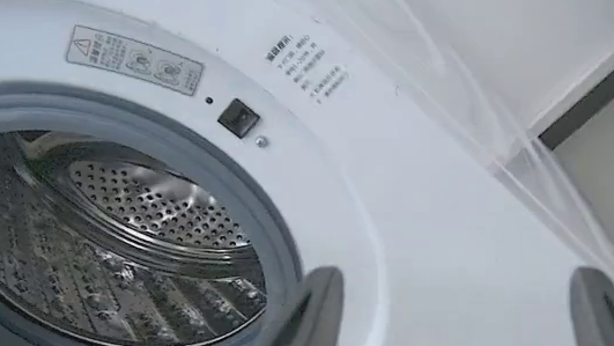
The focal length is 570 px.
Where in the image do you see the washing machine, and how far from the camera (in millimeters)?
(426, 223), 436 millimeters

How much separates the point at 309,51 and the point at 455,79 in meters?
0.243

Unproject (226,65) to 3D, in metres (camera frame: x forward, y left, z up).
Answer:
(0.413, 0.050, 0.070)

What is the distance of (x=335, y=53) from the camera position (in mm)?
383

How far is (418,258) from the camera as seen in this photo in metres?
0.452

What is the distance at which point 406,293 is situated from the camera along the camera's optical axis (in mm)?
470

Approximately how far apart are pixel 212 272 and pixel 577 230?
0.580 m

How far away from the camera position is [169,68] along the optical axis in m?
0.420

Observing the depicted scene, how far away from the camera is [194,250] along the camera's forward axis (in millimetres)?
927

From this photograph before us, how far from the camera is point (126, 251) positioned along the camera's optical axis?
0.914 metres

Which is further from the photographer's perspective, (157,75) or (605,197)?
(605,197)

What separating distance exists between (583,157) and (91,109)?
28.32 inches

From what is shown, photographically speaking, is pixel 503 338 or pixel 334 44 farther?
pixel 503 338

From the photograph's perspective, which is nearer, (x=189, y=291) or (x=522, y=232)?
(x=522, y=232)

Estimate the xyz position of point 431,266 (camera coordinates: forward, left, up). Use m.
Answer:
(0.456, -0.101, -0.075)

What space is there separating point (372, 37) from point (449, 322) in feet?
0.807

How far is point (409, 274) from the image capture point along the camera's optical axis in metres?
0.461

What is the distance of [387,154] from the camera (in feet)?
1.353
